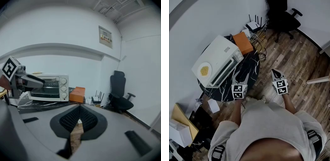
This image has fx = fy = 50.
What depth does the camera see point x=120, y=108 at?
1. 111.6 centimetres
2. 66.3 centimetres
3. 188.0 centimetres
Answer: 2
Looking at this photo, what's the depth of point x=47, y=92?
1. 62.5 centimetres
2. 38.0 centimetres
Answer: 2
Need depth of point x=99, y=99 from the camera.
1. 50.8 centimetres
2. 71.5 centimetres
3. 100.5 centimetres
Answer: 3
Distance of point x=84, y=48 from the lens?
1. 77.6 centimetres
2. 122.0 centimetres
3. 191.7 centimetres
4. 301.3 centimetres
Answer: 1
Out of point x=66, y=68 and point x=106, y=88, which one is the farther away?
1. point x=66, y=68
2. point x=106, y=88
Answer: 2
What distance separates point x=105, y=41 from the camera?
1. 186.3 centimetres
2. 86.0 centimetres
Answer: 2
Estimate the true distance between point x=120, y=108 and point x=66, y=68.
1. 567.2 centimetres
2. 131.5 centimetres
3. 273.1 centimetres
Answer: 2
